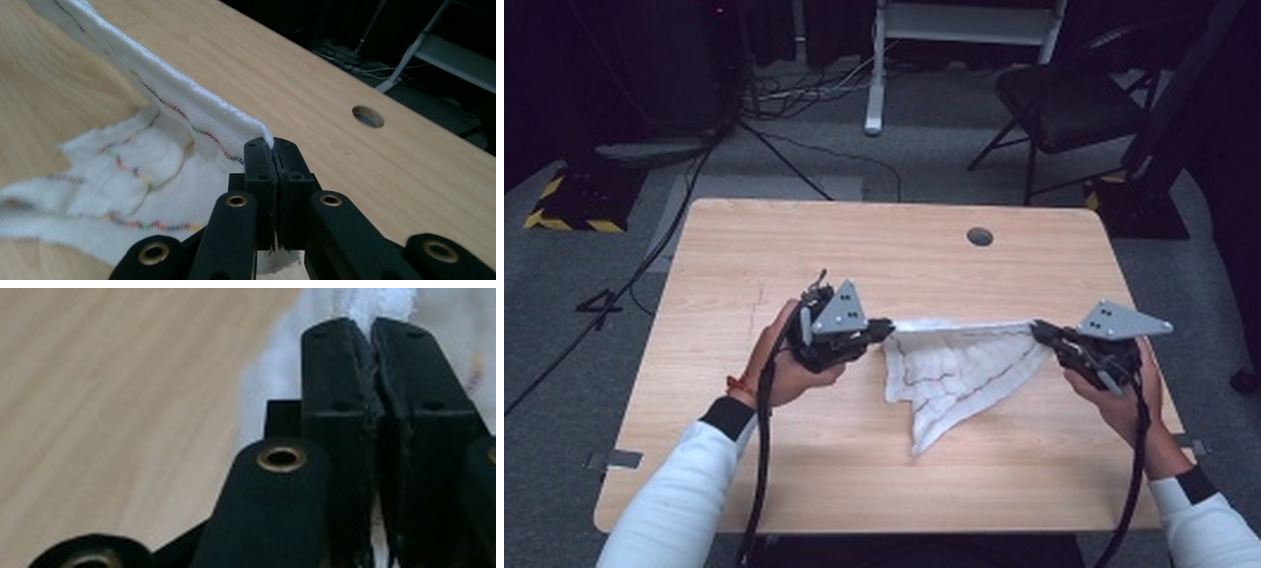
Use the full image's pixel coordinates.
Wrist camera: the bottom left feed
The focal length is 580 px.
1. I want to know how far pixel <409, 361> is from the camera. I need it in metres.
0.097 metres.
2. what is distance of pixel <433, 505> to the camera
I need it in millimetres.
85 millimetres.
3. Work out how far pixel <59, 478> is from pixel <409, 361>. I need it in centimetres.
25.2 centimetres.
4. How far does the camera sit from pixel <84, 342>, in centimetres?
37.0 centimetres.
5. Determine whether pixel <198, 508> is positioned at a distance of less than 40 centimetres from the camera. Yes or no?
Yes.
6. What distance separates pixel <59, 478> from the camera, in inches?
12.3 inches.
